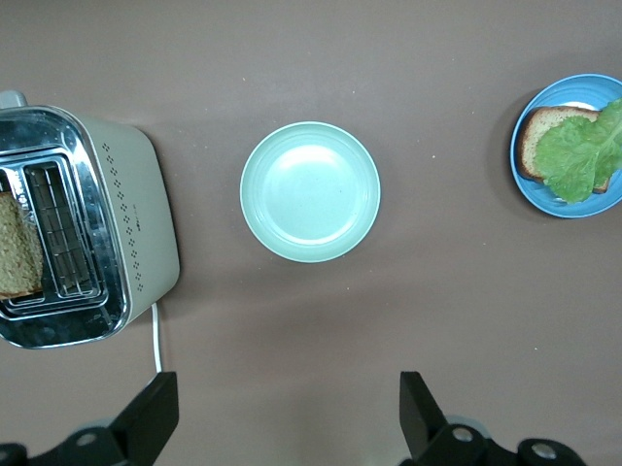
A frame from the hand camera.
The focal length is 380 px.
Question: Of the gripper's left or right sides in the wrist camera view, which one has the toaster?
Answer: left

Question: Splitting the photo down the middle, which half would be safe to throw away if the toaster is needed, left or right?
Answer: right

